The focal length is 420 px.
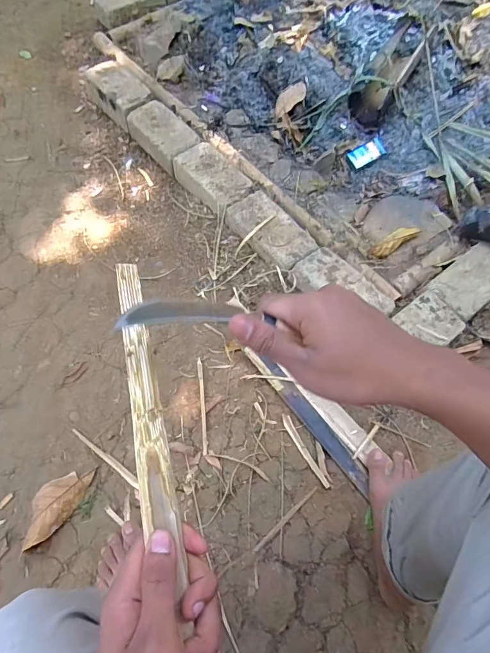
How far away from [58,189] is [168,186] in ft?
0.97

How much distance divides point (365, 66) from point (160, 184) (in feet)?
2.34

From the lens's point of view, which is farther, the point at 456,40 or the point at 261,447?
the point at 456,40

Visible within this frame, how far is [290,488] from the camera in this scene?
73.0 cm

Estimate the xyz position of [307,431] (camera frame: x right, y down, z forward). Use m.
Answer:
(0.117, 0.197, 0.777)

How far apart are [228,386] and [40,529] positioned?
41.0 cm

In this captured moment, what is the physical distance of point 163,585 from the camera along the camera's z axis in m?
0.24

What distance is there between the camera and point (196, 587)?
10.18 inches

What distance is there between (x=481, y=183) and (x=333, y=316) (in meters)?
1.11

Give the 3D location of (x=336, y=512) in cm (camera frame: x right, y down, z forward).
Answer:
(15.9, 32.4, 71.9)

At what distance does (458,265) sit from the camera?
3.085 ft

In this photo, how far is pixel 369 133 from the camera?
48.75 inches

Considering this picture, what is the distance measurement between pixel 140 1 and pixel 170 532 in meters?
1.71

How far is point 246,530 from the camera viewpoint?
69.7cm

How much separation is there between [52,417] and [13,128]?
90.0 centimetres

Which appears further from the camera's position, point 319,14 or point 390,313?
point 319,14

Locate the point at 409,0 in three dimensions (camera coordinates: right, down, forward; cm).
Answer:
(60.5, -120.2, 161.9)

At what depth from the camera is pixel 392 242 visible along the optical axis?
0.94 meters

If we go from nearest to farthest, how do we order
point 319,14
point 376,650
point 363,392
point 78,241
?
point 363,392 → point 376,650 → point 78,241 → point 319,14

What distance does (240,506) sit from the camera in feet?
2.35

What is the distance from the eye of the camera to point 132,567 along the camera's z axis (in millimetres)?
254

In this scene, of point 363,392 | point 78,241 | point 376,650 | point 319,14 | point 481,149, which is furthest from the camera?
point 319,14

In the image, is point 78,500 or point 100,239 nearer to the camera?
point 78,500
